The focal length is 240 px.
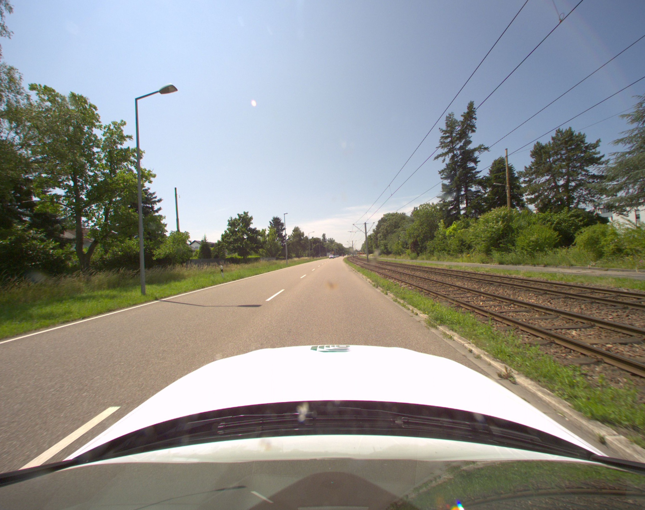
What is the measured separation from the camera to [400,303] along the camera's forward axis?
758cm

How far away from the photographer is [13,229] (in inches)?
564

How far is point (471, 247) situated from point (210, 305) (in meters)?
33.0

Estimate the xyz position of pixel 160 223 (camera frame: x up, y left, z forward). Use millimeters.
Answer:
(2123, 11893, 17247)

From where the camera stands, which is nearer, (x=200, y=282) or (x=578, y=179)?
(x=200, y=282)

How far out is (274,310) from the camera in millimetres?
6994

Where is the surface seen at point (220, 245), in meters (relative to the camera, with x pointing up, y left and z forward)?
(1.38, 18.71, 42.43)

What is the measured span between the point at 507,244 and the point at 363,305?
22.8 m

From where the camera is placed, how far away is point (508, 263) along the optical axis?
22313 millimetres

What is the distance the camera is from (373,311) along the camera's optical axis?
6616mm

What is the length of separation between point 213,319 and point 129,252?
21.1 m

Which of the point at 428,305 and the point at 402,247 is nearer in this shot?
the point at 428,305

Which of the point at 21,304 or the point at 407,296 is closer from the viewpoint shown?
the point at 407,296

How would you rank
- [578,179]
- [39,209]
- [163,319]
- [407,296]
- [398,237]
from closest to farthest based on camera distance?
[163,319]
[407,296]
[39,209]
[578,179]
[398,237]

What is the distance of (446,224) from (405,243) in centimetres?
1460

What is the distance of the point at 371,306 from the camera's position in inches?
284

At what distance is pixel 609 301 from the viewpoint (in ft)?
20.7

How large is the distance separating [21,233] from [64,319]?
1407 cm

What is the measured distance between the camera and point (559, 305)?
21.4 feet

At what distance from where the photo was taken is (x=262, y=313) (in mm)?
6608

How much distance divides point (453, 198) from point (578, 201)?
722 inches

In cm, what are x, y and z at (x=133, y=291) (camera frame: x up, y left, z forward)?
(-167, 867, 1078)

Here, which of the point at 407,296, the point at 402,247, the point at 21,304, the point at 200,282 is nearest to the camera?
the point at 407,296
